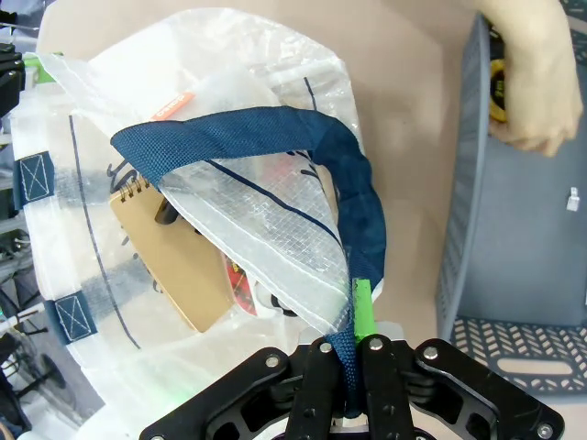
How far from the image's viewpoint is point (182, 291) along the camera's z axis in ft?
0.88

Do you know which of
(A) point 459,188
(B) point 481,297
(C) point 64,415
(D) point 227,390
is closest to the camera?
(D) point 227,390

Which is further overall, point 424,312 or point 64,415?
point 64,415

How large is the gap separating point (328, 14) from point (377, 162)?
160mm

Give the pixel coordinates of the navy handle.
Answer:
(276,133)

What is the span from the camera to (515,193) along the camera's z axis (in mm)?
278

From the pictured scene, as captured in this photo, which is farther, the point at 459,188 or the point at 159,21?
the point at 159,21

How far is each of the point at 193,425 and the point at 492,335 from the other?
0.30m

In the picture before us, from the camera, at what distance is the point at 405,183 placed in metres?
0.31

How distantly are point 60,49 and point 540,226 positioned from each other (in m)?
0.70

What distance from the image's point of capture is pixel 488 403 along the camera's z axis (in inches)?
2.75

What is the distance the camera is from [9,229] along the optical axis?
1392 mm

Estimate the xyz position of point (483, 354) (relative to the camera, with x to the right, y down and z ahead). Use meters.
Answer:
(0.161, 0.109, 0.237)

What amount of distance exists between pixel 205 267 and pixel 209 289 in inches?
0.79

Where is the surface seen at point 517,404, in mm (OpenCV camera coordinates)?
(60, 48, 66)

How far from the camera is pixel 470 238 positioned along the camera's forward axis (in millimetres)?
181

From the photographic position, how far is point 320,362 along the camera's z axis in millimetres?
94

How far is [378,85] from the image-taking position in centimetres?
29.2
